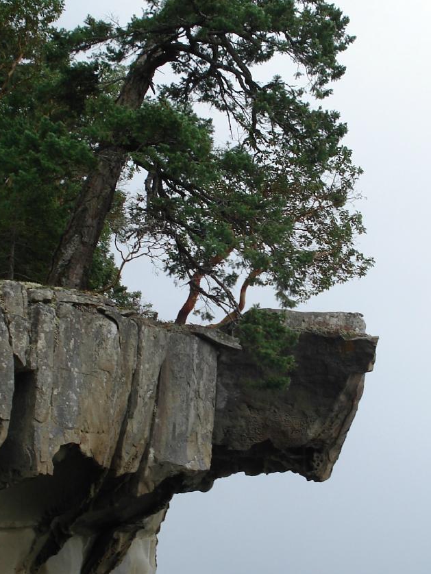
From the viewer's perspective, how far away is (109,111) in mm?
23401

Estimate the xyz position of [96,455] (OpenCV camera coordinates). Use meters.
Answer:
(-2.66, 3.76, 20.85)

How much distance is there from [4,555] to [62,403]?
16.2ft

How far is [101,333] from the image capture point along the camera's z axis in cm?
2079

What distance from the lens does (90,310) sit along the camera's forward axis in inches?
819

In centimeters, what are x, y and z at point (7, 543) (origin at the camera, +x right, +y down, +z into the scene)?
(-498, 613, 2229)

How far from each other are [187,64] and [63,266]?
7566mm

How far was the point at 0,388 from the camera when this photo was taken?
720 inches

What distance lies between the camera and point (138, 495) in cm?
2291

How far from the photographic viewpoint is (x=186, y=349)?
23038 millimetres

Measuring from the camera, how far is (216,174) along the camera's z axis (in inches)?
918

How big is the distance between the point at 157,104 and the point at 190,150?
1398 millimetres

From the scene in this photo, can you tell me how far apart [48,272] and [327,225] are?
7.76m

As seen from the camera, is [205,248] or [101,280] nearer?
[205,248]

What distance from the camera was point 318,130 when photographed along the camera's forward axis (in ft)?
83.7

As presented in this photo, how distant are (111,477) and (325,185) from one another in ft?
33.3

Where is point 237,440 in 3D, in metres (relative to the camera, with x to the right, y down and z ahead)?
(0.59, 4.15, 25.15)

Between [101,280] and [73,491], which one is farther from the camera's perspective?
[101,280]

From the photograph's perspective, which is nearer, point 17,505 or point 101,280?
point 17,505

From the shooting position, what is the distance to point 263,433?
83.3 ft

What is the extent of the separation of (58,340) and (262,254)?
5.74 meters
